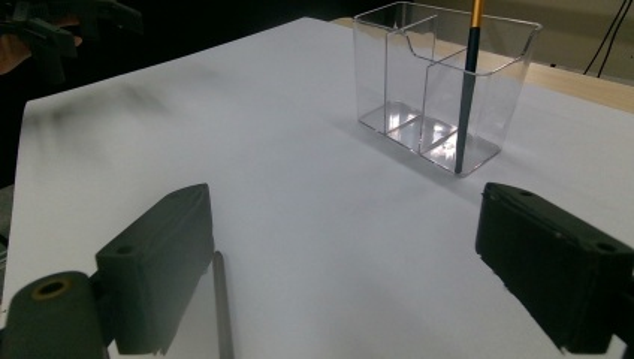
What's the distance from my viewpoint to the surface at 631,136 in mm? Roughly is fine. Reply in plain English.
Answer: It's 268 millimeters away.
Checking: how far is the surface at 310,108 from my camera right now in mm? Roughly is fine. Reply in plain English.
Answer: Roughly 367 millimeters from the viewpoint.
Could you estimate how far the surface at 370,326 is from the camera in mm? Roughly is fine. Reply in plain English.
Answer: Looks like 177 millimeters.
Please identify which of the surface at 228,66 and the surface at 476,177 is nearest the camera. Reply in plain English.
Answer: Going with the surface at 476,177.
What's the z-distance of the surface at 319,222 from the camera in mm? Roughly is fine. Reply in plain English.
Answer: Roughly 238 millimeters from the viewpoint.
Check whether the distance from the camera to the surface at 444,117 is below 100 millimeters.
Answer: no
